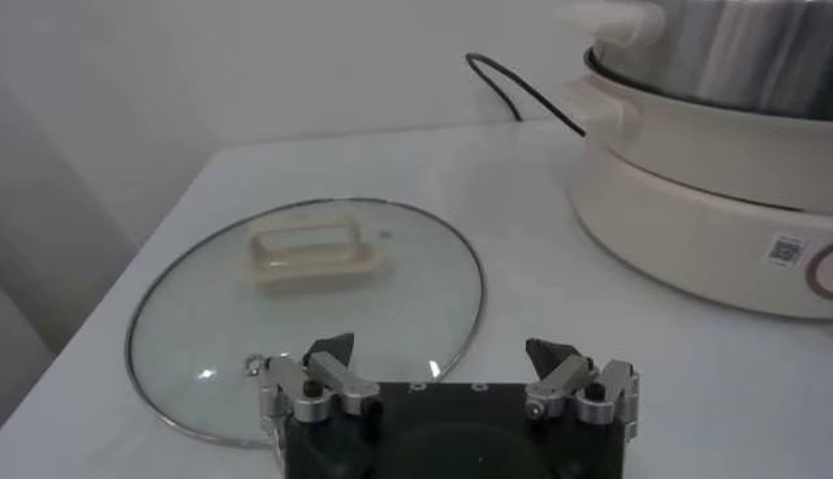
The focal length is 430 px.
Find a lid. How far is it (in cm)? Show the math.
Location: (328, 268)
Edges: (131, 380), (471, 249)
Span in pixels = √((471 - 131)² + (380 - 249)²) = 364 px
True span ≈ 27.4 cm
Depth = focal length · true span / span in pixels = 430 · 27.4 / 364 = 32.4 cm
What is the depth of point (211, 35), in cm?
53.6
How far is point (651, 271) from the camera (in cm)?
33.6
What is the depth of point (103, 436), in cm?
25.5
